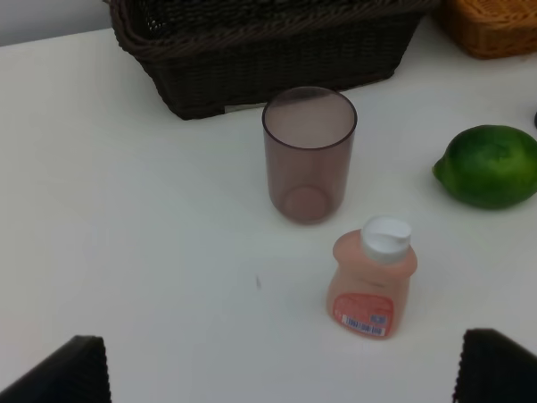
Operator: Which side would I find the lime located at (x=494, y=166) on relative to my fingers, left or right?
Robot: Right.
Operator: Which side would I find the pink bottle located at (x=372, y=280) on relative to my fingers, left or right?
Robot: Right.
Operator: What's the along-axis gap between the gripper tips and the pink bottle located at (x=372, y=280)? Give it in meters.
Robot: Roughly 0.187 meters.
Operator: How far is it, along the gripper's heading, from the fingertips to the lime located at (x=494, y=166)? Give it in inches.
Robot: Roughly 11.8 inches.
